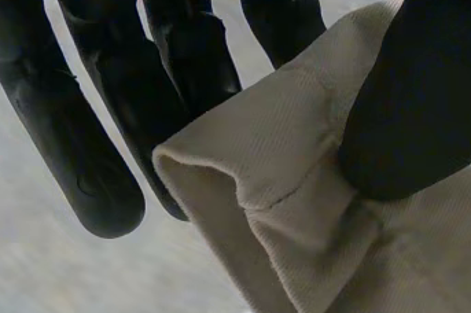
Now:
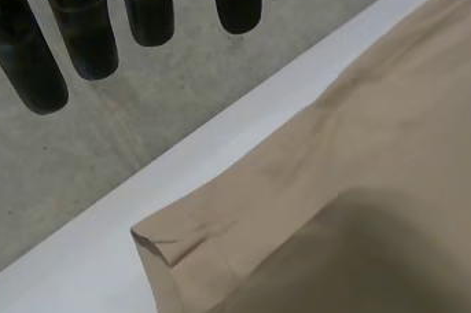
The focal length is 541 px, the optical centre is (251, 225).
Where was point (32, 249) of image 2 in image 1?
out of view
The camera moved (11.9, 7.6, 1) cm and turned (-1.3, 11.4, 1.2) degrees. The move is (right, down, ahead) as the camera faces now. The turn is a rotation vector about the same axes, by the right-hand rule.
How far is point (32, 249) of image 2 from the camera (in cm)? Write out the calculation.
In image 1: out of view, so can't triangulate
Estimated depth: about 64.5 cm
